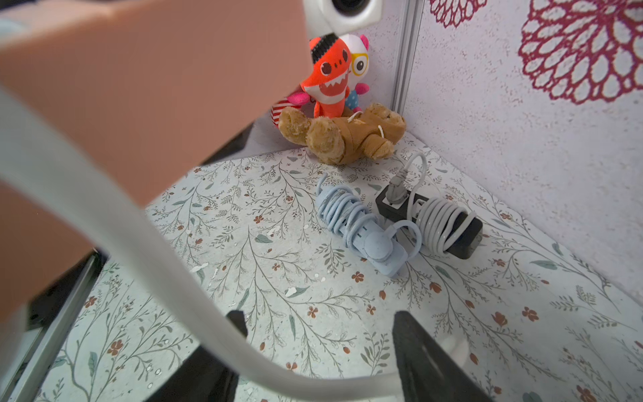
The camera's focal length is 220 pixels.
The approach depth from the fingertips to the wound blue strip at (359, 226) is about 22.3 centimetres.
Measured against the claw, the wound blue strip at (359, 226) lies right.
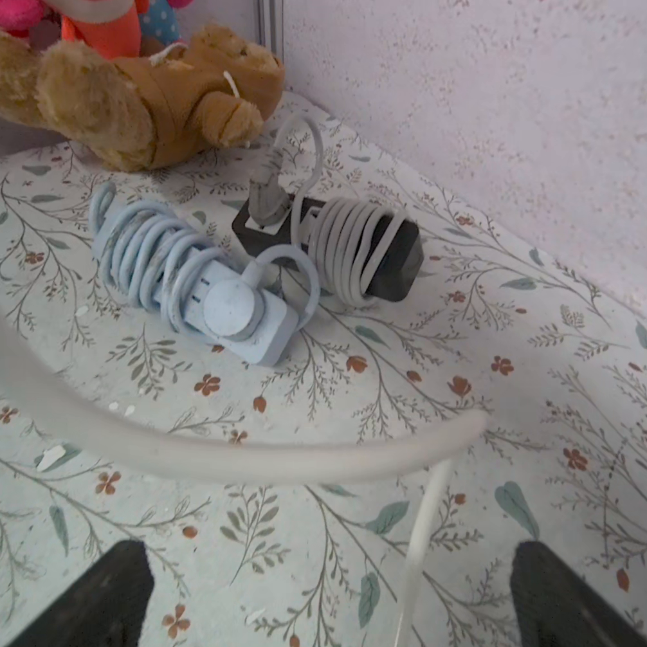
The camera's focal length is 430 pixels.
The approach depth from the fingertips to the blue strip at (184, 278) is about 20.6 centimetres.
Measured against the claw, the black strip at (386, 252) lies right.
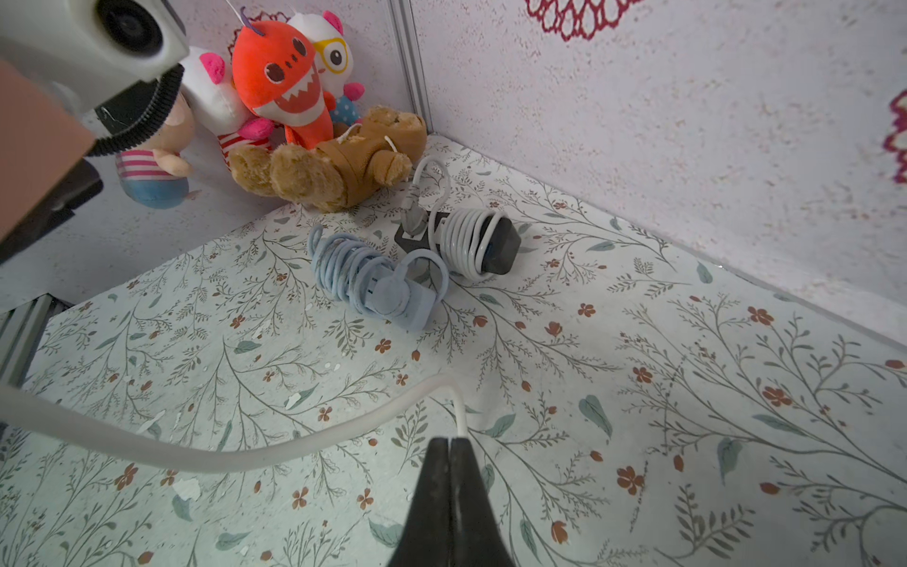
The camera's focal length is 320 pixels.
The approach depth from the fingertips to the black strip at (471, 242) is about 25.1 centimetres.
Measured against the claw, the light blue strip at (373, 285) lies left.
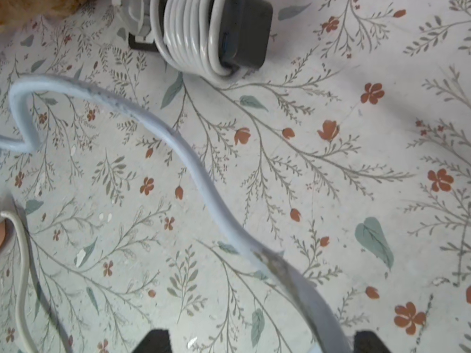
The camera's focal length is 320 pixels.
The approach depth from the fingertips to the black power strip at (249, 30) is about 18.7 centimetres.
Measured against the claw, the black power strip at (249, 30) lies left.
